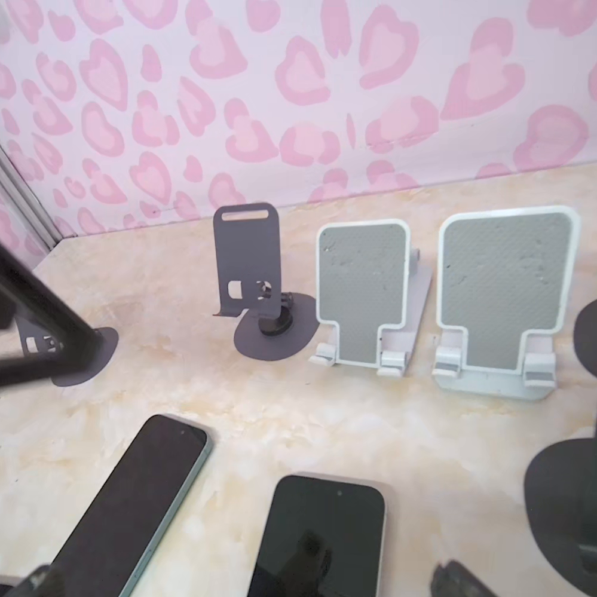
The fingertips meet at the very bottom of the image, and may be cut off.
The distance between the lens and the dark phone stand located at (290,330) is 14.5 inches.
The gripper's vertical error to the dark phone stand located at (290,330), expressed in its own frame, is 2.2 inches down.
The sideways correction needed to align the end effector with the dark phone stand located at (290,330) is 1.6 inches to the right.
